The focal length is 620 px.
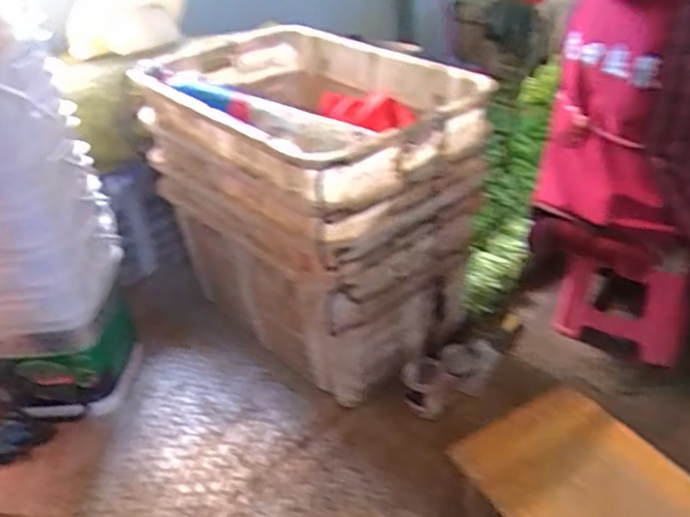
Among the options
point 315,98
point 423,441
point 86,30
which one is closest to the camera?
point 423,441

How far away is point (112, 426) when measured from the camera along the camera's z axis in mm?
1344

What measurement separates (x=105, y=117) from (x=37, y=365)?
1.767 feet

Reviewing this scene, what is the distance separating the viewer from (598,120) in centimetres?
112.1

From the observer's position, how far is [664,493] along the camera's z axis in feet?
2.863

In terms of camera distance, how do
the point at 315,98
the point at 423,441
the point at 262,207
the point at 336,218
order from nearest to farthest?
1. the point at 336,218
2. the point at 262,207
3. the point at 423,441
4. the point at 315,98

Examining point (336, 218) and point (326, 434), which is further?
point (326, 434)

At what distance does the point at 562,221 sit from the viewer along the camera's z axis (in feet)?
3.987

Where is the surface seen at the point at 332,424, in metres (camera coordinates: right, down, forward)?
(-0.025, 0.336, 1.259)

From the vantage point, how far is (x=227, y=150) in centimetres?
108.7

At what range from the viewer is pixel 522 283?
149.6 cm

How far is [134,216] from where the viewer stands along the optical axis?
1.602 m

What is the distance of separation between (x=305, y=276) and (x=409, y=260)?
0.192 metres

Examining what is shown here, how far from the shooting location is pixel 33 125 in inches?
40.91

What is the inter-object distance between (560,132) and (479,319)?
1.493 feet

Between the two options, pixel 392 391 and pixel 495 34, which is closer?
pixel 392 391

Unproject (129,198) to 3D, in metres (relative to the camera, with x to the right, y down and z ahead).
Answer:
(-0.550, -0.154, 1.576)

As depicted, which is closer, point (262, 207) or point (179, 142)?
point (262, 207)

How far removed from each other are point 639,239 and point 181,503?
0.986 metres

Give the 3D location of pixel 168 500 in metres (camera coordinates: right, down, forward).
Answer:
(-0.327, 0.449, 1.154)

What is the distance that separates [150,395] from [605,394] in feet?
3.250

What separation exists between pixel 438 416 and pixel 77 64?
106.6cm

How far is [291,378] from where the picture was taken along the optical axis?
138.8 cm
